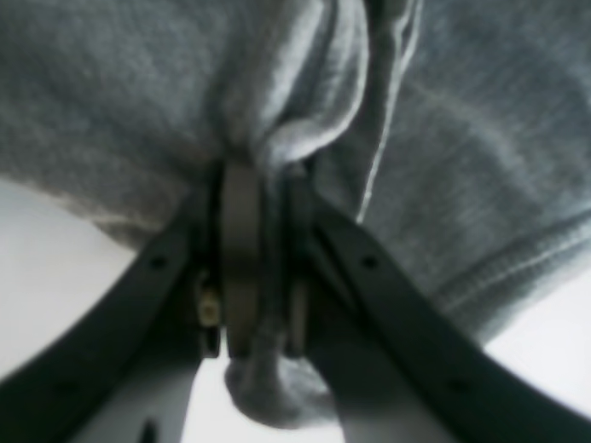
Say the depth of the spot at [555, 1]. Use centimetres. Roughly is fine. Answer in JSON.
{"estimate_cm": 13}
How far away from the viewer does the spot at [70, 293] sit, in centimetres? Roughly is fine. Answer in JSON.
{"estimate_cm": 15}
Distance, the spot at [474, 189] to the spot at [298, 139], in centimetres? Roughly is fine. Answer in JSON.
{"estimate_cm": 5}
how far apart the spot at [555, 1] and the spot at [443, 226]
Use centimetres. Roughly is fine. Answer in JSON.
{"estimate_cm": 7}
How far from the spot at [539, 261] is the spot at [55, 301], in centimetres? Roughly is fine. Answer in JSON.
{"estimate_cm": 14}
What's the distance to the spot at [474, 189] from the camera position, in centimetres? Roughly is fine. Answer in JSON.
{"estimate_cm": 13}
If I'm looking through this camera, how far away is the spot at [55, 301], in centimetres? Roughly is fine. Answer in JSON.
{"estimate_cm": 15}
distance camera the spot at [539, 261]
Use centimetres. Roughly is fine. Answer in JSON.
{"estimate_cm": 13}
